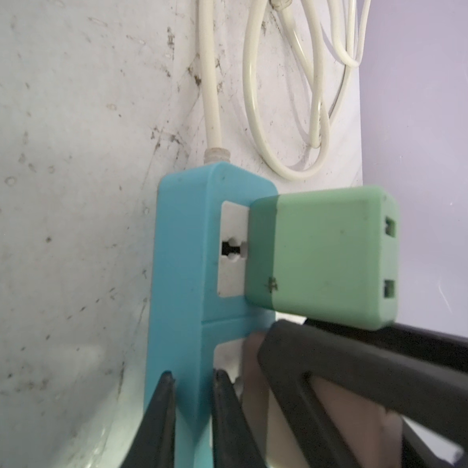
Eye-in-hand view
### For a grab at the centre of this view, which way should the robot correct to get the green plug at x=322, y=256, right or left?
Right.

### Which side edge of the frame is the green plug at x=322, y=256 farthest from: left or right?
Left.

